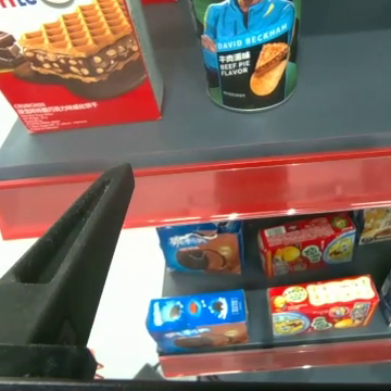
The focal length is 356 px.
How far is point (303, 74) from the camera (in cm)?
26.8
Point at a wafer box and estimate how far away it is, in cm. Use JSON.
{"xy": [71, 54], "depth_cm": 20.0}
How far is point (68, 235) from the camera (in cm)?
9.4
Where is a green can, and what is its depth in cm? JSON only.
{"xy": [245, 54], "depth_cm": 21.1}
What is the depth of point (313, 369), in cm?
56.8
